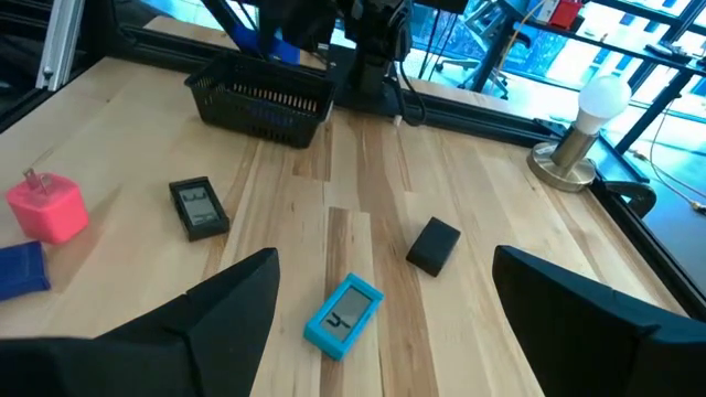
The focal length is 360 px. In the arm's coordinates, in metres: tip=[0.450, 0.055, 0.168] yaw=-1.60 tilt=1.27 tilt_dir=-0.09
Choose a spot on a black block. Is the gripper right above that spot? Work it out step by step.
Black block: at (434, 245)
Spot straight below the gripper: below the picture
Error right in the picture ≈ 0.096 m
Error up in the picture ≈ 0.174 m
Picture right, in the arm's axes = (cos(yaw), sin(yaw)) = (cos(-1.60), sin(-1.60)) = (-0.029, -1.000)
Picture up, in the arm's axes = (-sin(yaw), cos(yaw)) = (1.000, -0.029)
Move = error right * picture right + error up * picture up = 0.096 * (-0.029, -1.000) + 0.174 * (1.000, -0.029) = (0.171, -0.101) m
Goal = tip + move = (0.450, 0.055) + (0.171, -0.101) = (0.621, -0.046) m
Distance to move = sqrt(0.171^2 + (-0.101)^2) = 0.199 m
Lined up (within 0.02 m)? 0.199 >= 0.02, so no
